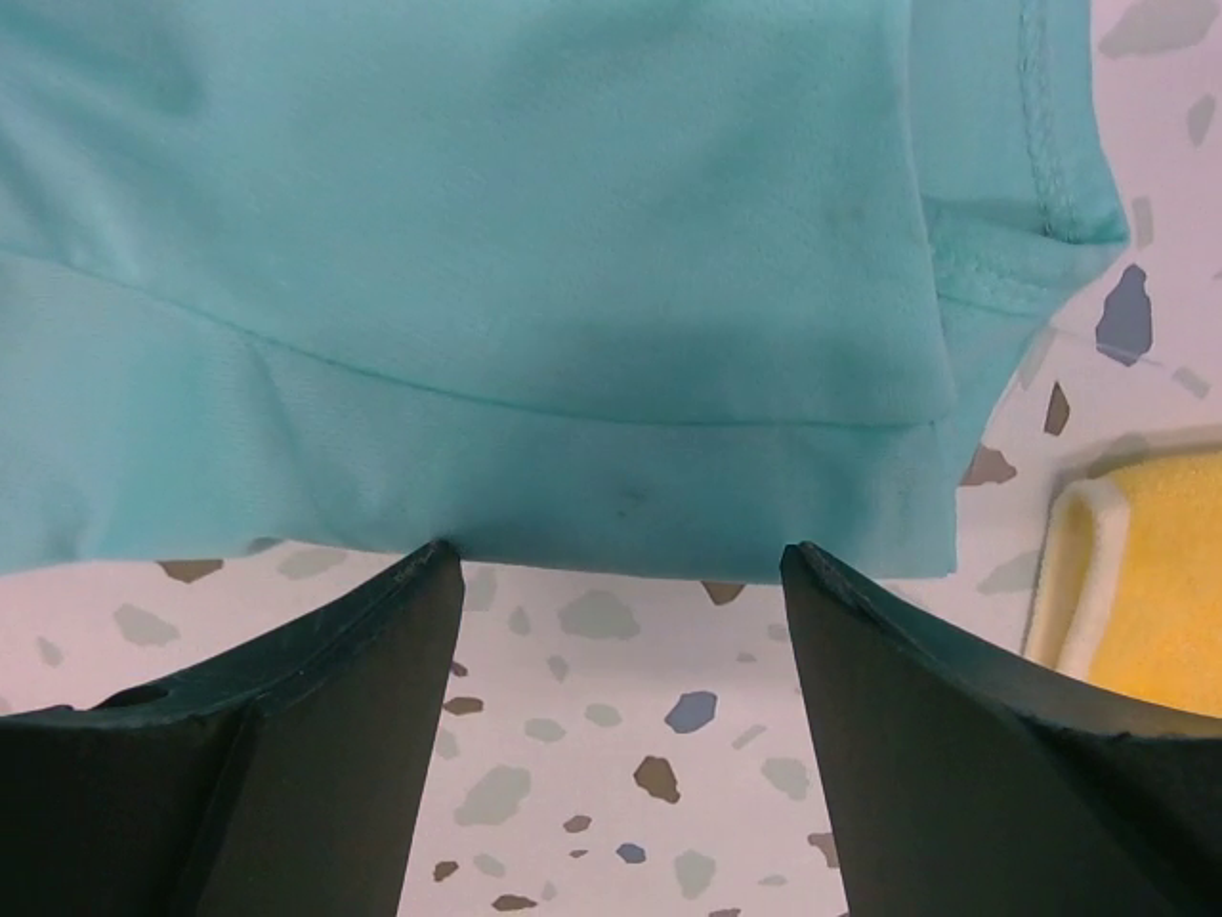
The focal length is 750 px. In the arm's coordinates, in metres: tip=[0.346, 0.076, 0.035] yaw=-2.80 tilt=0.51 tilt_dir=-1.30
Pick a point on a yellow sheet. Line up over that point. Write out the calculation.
Yellow sheet: at (1146, 593)
Where the gripper would land: (616, 520)
Gap right in the picture ~ 0.125 m
Gap up in the picture ~ -0.020 m
Picture right, in the arm's axes = (cos(yaw), sin(yaw)) = (cos(-2.80), sin(-2.80)) = (-0.942, -0.335)
Picture up, in the arm's axes = (-sin(yaw), cos(yaw)) = (0.335, -0.942)
Move = gap right * picture right + gap up * picture up = 0.125 * (-0.942, -0.335) + (-0.020) * (0.335, -0.942) = (-0.124, -0.023) m
New position = tip + move = (0.346, 0.076) + (-0.124, -0.023) = (0.222, 0.053) m
Distance to move = sqrt((-0.124)**2 + (-0.023)**2) = 0.126 m
Lined up before the move (within 0.02 m)? 0.126 >= 0.02, so no
